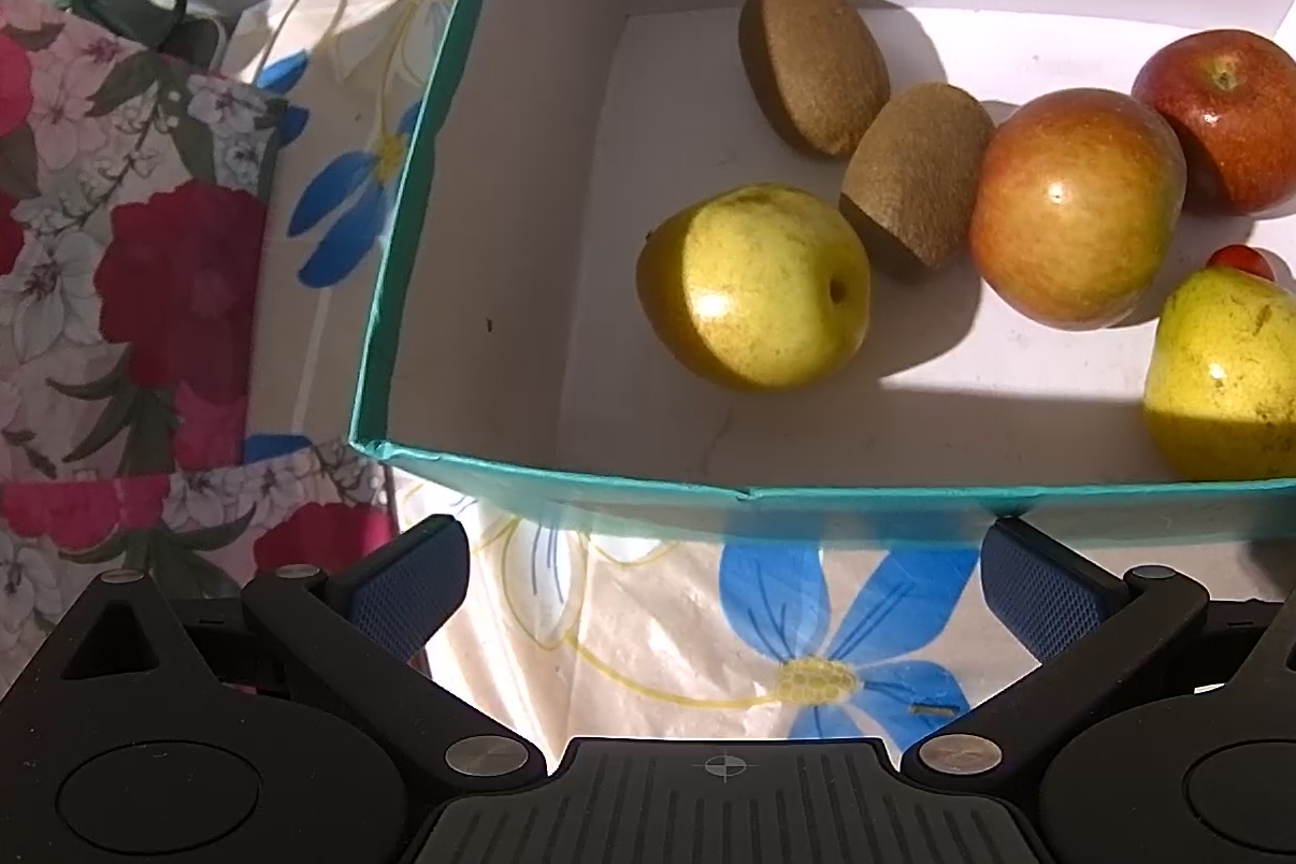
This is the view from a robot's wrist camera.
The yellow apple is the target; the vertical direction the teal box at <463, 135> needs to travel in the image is down.
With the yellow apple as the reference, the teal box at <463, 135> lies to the left in the picture.
